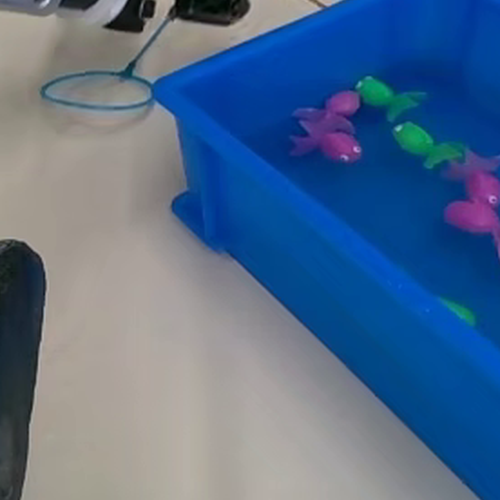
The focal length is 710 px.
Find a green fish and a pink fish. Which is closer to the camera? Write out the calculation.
Green fish: pixel (377, 93), depth: about 38.5 cm
Pink fish: pixel (470, 216), depth: about 32.3 cm
Depths: 32.3 < 38.5
Closer: pink fish
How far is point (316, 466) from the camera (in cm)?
26.7
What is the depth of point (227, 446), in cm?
27.6
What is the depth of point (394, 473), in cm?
26.2
